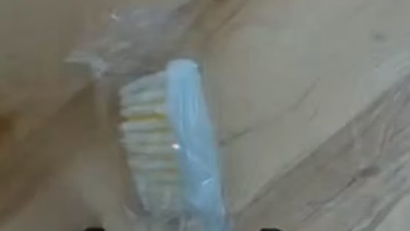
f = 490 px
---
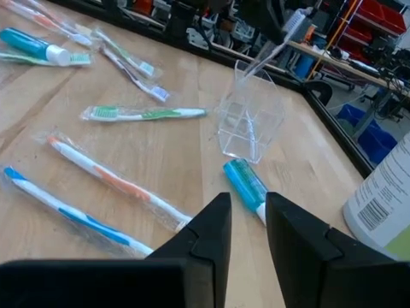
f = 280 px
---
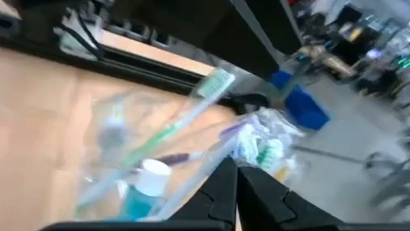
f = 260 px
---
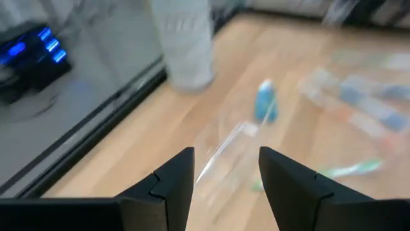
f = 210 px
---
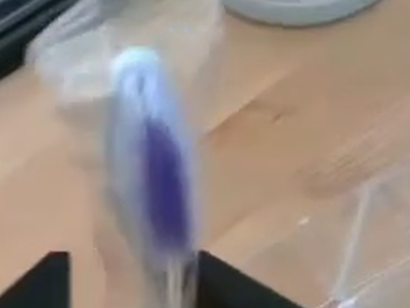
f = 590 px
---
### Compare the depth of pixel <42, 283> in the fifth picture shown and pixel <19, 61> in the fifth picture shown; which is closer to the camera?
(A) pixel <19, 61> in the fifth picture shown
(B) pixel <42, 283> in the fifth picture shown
(B) pixel <42, 283> in the fifth picture shown

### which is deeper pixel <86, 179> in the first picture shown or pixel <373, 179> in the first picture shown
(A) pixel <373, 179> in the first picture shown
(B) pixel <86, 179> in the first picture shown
(A) pixel <373, 179> in the first picture shown

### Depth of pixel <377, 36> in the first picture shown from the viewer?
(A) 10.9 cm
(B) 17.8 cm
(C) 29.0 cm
(A) 10.9 cm

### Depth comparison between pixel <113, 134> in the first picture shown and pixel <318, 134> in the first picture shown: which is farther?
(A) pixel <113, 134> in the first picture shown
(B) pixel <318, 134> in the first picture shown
(B) pixel <318, 134> in the first picture shown

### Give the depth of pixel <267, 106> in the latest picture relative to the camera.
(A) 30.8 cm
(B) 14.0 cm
(A) 30.8 cm

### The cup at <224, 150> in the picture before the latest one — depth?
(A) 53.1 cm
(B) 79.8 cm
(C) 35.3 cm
(C) 35.3 cm

